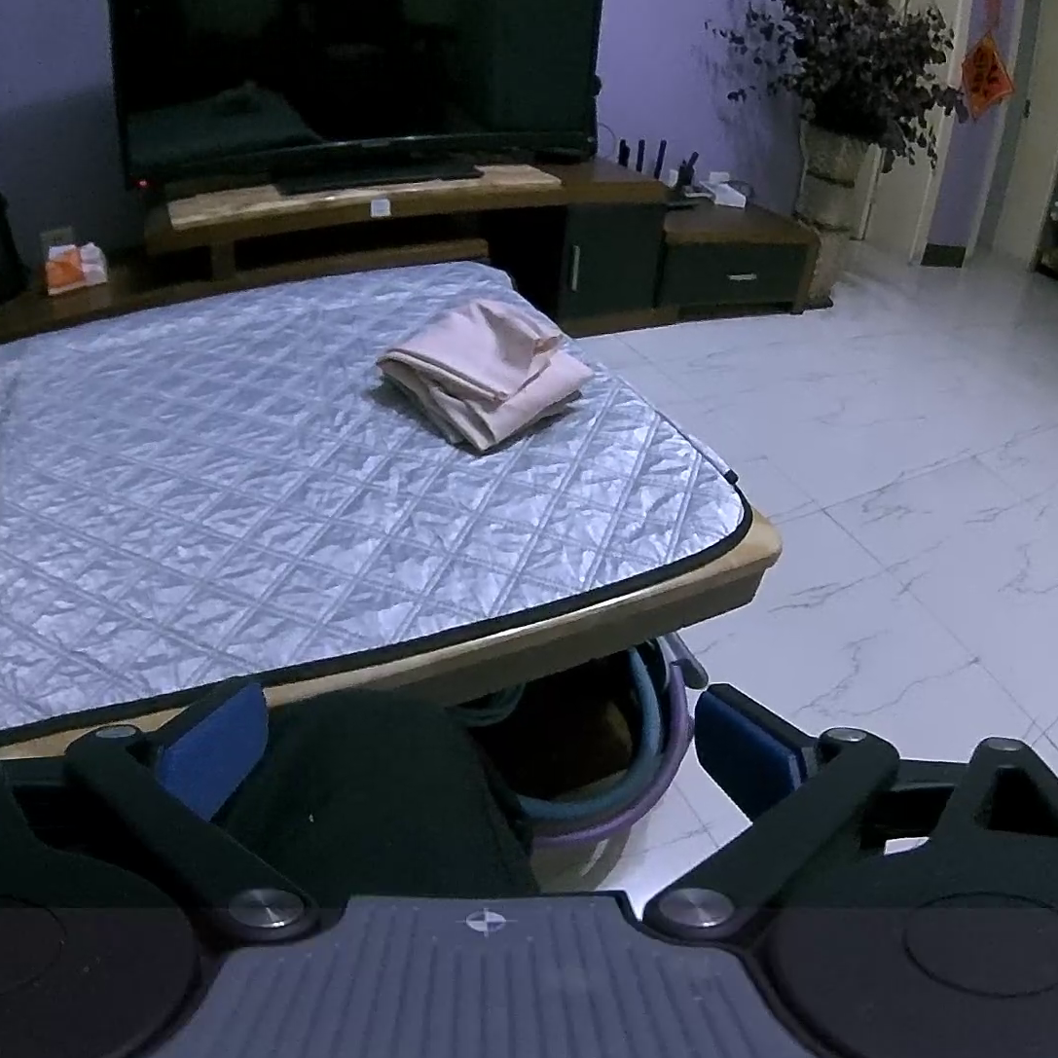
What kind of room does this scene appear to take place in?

A living room

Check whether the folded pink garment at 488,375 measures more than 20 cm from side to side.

No

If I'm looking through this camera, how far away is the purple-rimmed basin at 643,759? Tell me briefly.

The depth of the purple-rimmed basin at 643,759 is 72.1 cm.

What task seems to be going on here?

Someone seems to be folding a piece of fabric with a gripper.

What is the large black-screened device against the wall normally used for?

Watching shows and videos

